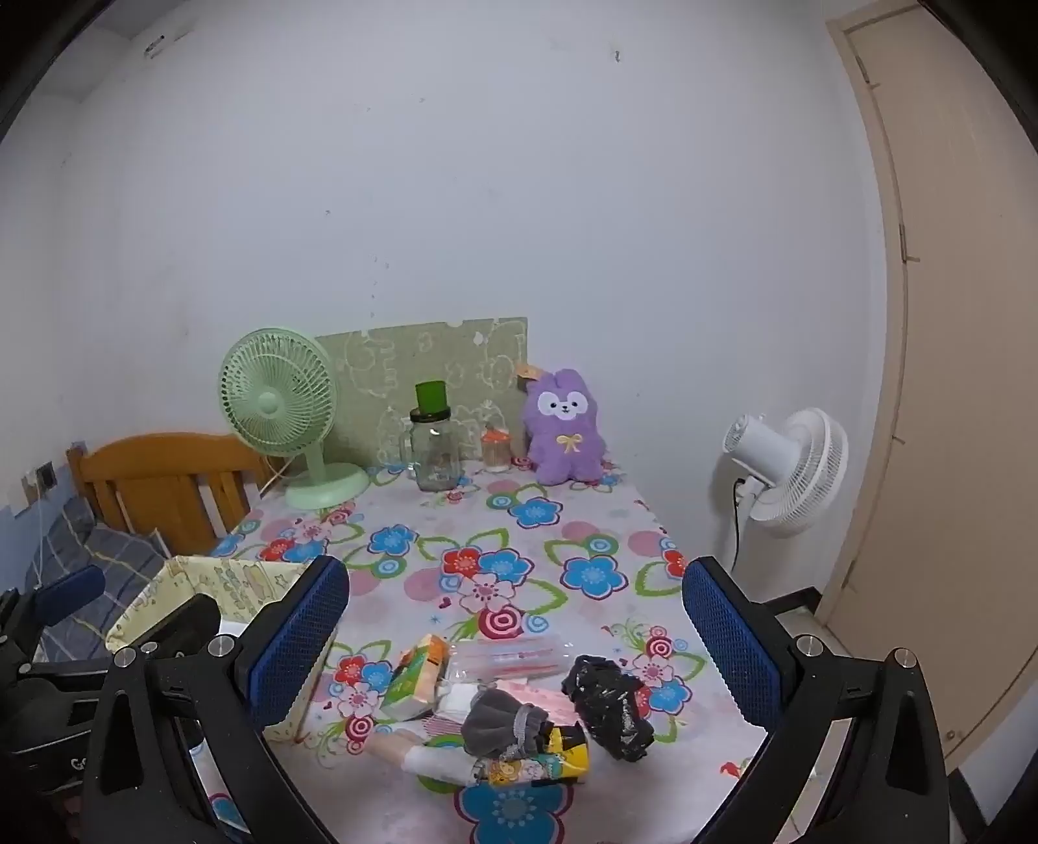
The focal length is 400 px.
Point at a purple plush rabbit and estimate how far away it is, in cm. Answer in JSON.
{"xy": [560, 414], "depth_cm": 70.0}
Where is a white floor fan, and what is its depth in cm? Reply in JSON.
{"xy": [798, 464], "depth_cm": 65.4}
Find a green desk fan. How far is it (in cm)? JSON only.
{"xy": [279, 394], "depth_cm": 52.8}
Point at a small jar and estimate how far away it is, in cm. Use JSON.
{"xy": [495, 441], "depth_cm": 72.0}
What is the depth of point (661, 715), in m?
0.265
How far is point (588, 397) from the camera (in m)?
0.735
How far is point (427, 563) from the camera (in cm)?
49.5
